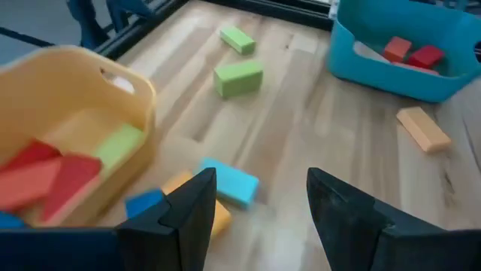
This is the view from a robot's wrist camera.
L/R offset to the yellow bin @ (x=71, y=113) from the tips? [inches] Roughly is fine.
The side-to-side move that centers the gripper on the yellow bin @ (x=71, y=113) is 8 in left.
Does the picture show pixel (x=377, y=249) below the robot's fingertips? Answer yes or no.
Yes.
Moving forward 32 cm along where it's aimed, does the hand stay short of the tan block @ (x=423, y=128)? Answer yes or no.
No
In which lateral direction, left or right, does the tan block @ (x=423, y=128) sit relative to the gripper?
To line up with the tan block @ (x=423, y=128), the gripper must shift right.
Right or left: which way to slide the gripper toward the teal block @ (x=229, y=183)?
Measured against the claw, the teal block @ (x=229, y=183) lies left.
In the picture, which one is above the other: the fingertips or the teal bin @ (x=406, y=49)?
The teal bin @ (x=406, y=49) appears above the fingertips in the picture.
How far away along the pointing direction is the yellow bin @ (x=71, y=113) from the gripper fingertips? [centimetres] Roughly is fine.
To be level with the yellow bin @ (x=71, y=113), the gripper must still advance 17 cm.
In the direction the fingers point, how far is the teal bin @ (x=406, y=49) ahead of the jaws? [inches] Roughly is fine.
The approach depth from the fingertips to the teal bin @ (x=406, y=49) is about 12 in.
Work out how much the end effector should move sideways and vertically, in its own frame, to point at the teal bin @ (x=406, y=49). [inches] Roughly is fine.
Aligning the claw with the teal bin @ (x=406, y=49) in the tool frame takes 10 in right and 2 in up.
